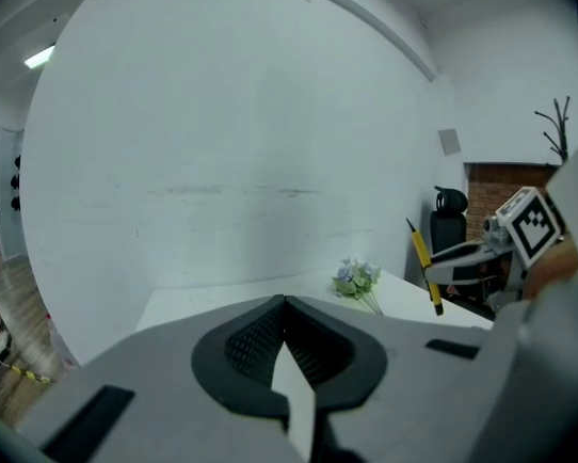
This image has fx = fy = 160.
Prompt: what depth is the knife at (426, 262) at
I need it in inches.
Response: 7.8 in

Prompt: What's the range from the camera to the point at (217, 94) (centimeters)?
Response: 33.7 cm

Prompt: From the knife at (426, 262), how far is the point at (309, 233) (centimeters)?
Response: 38.5 cm

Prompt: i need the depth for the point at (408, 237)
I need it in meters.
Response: 0.871 m

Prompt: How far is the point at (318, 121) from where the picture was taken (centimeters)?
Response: 47.5 cm

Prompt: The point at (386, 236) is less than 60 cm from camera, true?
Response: no

